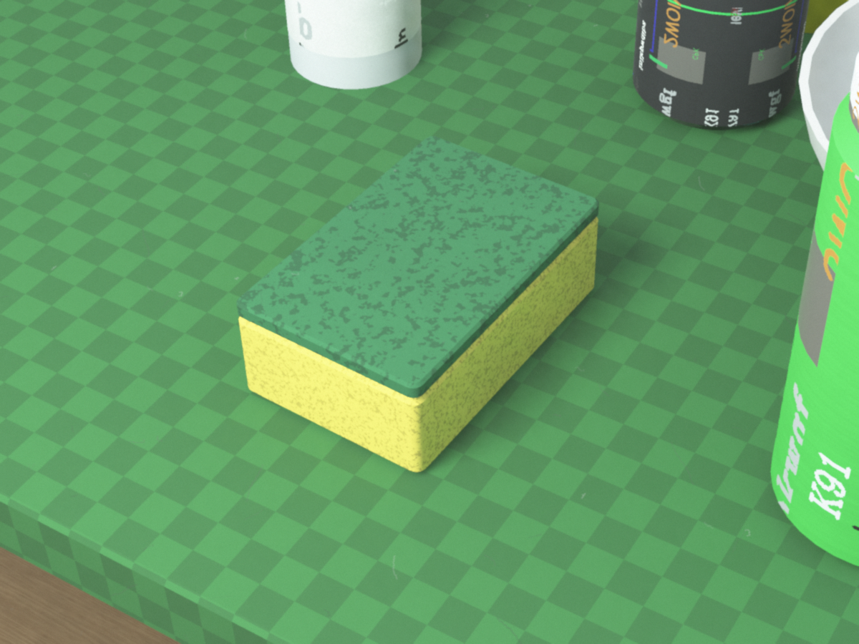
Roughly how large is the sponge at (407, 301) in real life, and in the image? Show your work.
Physical size ≈ 11.3 cm
Edges: (302, 415), (527, 172)
Size in the image = √((527 - 302)² + (415 - 172)²) = 331 px
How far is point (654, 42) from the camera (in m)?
0.595
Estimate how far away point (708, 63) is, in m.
0.584
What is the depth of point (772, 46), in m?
0.582
